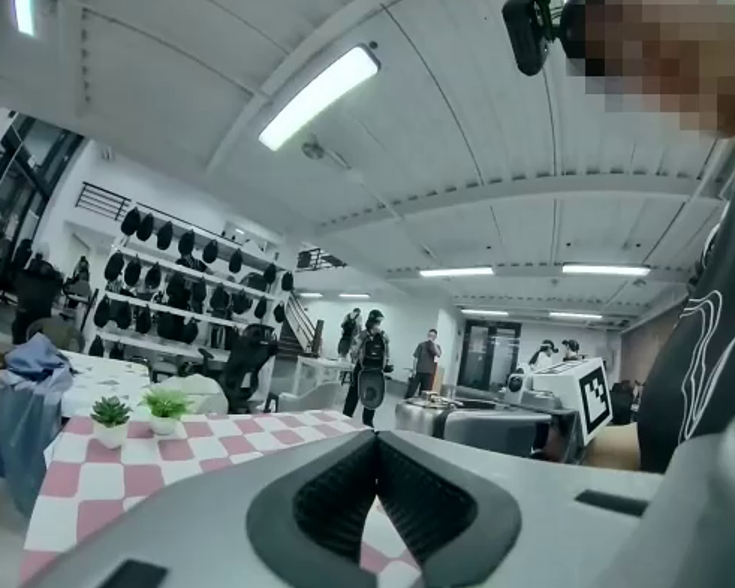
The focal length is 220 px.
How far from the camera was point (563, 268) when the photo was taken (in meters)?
2.426

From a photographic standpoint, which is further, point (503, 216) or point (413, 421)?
point (503, 216)

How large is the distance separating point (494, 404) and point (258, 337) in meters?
2.047

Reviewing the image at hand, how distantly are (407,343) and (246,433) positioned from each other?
4715 millimetres

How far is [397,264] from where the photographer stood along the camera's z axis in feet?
15.547

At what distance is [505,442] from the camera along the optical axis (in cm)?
12.1

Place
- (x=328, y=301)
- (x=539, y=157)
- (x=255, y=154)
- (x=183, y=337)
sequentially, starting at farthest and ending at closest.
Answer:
(x=328, y=301) → (x=255, y=154) → (x=183, y=337) → (x=539, y=157)

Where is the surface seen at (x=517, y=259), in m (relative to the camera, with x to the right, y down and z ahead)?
(2.444, -0.618, 3.325)

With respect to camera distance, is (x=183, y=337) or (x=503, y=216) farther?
(x=503, y=216)

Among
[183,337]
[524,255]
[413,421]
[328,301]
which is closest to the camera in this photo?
[413,421]

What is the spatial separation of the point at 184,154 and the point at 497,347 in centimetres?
656.5

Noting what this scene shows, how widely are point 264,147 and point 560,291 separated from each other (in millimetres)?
5510

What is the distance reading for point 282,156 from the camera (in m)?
2.297

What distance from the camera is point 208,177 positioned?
2.453 meters

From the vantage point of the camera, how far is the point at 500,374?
14.828 feet

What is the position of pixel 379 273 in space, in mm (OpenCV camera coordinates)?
(260, -462, 4925)

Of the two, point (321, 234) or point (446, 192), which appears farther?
point (321, 234)

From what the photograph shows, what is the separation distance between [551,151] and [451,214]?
1404 mm

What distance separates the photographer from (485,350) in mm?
4780

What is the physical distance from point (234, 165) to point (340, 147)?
144.6 centimetres

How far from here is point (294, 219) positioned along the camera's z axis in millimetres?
3466

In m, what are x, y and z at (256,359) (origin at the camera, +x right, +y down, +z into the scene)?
(-1.045, 0.600, 1.933)

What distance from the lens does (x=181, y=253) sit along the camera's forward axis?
187.0cm
